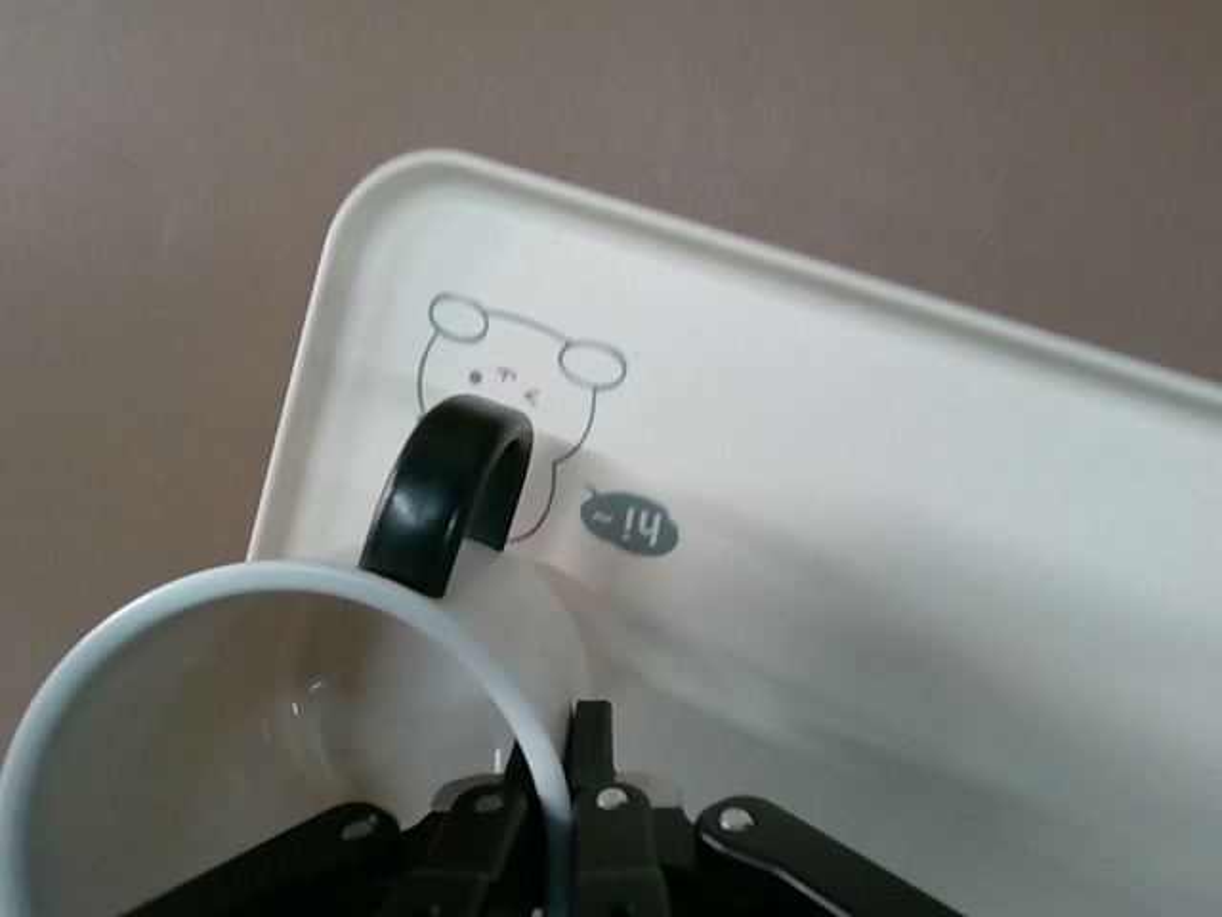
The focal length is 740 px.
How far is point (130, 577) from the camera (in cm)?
24.1
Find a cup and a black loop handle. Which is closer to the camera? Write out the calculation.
Cup: at (256, 696), depth ~ 18.6 cm
Black loop handle: at (455, 482), depth ~ 13.7 cm
Depths: 13.7 < 18.6
Closer: black loop handle
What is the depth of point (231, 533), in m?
0.232
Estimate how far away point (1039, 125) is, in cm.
17.5
